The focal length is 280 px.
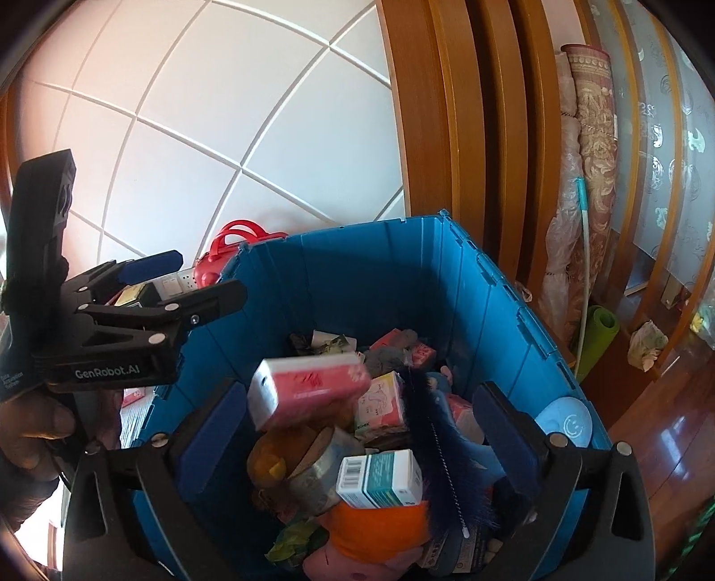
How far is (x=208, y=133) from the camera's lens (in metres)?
0.57

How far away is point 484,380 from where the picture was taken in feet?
1.07

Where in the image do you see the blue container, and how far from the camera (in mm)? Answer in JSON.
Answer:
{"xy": [357, 277], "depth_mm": 555}

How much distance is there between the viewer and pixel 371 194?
2.454 feet

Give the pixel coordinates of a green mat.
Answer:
(599, 330)

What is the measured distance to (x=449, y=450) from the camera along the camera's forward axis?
251 mm

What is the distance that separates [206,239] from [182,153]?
11.24 inches

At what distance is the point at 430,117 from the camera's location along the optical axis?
0.53 m

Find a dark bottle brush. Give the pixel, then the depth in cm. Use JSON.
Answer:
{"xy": [438, 424], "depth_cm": 29.5}

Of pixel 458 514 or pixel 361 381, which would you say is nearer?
pixel 458 514

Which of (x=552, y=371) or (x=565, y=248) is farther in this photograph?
(x=565, y=248)

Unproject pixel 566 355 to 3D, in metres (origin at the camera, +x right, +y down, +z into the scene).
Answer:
(0.720, 0.178, 0.727)

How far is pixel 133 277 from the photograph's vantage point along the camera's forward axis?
153 mm

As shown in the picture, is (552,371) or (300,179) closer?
(552,371)

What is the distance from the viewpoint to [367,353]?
0.53m

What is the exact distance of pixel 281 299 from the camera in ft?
1.89

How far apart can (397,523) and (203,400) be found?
25.5 centimetres

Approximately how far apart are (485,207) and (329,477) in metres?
0.73

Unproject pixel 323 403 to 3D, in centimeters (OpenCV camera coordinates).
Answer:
(-3.4, 10.2, 26.8)

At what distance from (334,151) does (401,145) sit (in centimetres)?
18.9

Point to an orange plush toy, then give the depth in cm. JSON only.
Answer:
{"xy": [375, 523], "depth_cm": 18.4}
